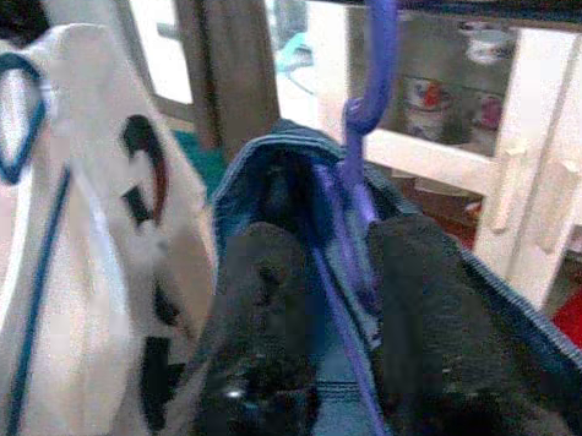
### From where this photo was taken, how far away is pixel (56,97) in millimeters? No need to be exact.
Close to 256 mm.

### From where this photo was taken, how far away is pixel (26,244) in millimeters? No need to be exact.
Close to 226 mm.

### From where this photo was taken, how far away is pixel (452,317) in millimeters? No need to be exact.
Close to 63 mm.

